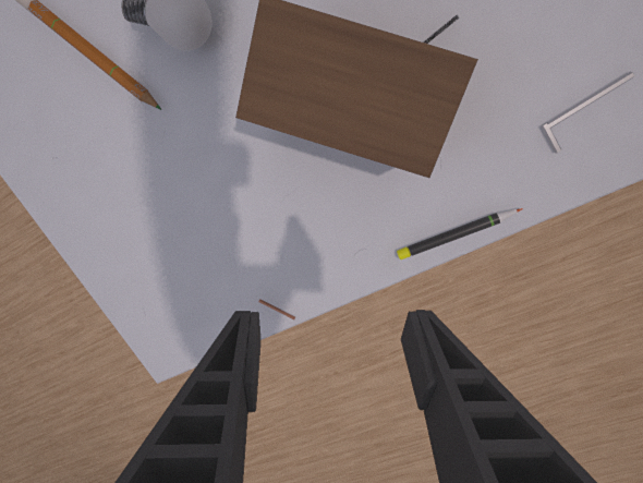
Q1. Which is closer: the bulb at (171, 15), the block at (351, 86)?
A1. The block

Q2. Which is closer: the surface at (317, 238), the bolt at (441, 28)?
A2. The bolt at (441, 28)

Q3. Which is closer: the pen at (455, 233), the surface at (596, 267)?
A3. The pen at (455, 233)

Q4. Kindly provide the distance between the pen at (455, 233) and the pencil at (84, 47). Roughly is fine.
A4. 30 cm

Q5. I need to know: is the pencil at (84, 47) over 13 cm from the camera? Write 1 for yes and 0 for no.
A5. 1

